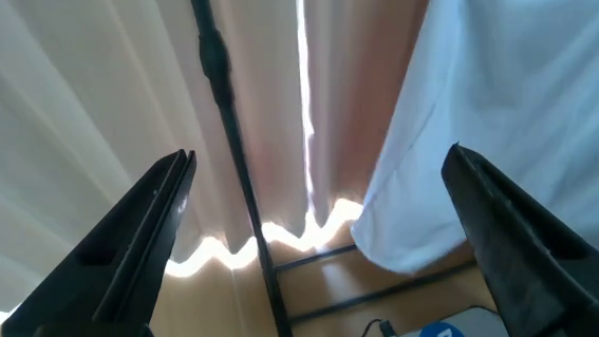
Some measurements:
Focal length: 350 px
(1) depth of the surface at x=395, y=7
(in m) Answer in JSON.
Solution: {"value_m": 0.600}
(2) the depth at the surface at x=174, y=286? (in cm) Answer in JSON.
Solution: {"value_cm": 104.7}
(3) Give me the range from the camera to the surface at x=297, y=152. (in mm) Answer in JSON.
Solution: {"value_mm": 825}
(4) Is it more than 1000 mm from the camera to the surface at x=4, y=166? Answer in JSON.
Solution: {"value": false}
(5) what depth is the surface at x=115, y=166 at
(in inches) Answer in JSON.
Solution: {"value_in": 26.3}
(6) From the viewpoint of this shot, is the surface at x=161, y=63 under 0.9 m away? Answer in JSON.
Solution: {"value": true}
